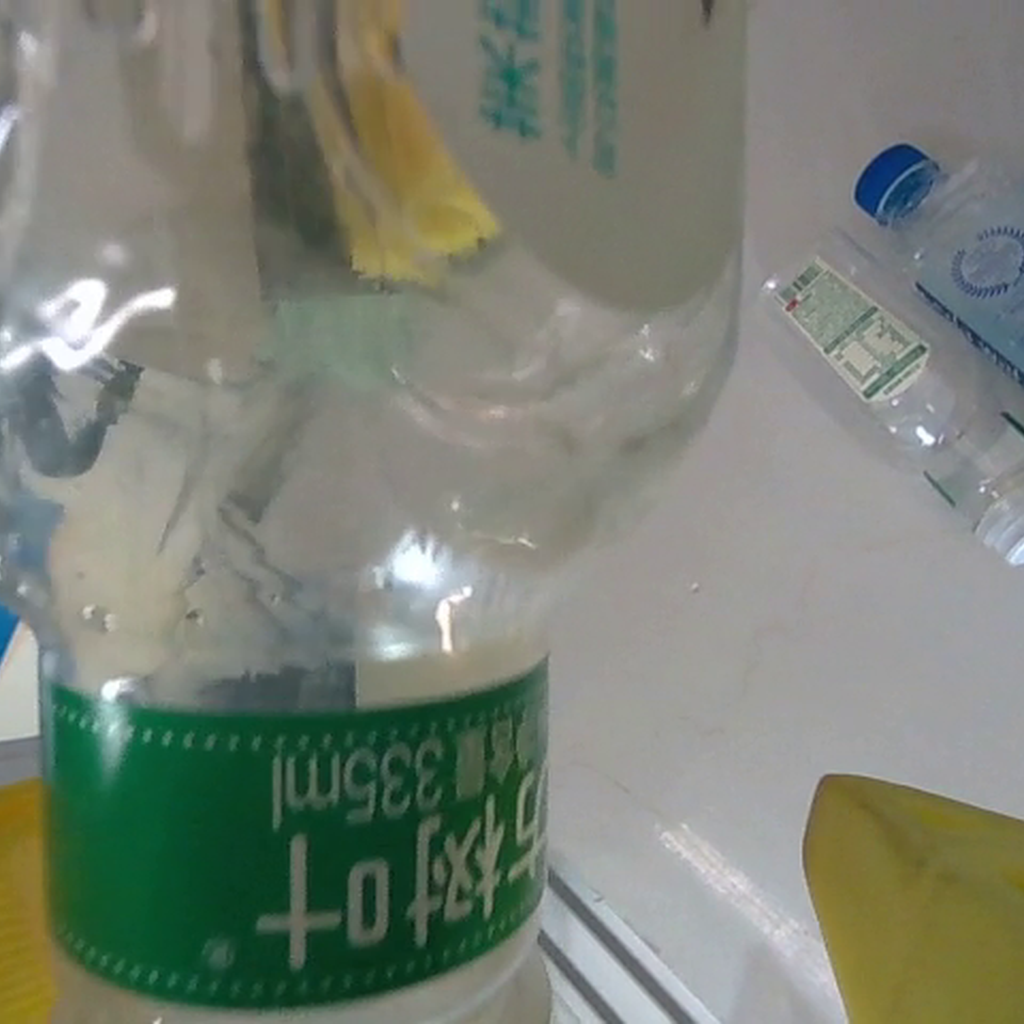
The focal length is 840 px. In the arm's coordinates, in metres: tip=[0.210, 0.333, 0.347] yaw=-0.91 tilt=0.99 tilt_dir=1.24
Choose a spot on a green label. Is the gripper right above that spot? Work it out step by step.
Green label: pixel (291, 854)
Where the gripper would land: (990, 786)
Gap right in the picture ≈ 0.012 m (measured parallel to the ground, though from here the point appears left of the landing spot)
Gap up in the picture ≈ -0.003 m
Picture right, in the arm's axes = (cos(yaw), sin(yaw)) = (cos(-0.91), sin(-0.91)) = (0.614, -0.790)
Picture up, in the arm's axes = (-sin(yaw), cos(yaw)) = (0.790, 0.614)
Move = gap right * picture right + gap up * picture up = 0.012 * (0.614, -0.790) + (-0.003) * (0.790, 0.614) = (0.005, -0.011) m
New position = tip + move = (0.210, 0.333) + (0.005, -0.011) = (0.215, 0.322) m
Length of the move = sqrt(0.005^2 + (-0.011)^2) = 0.012 m
Lined up (within 0.02 m)? 0.012 < 0.02, so yes
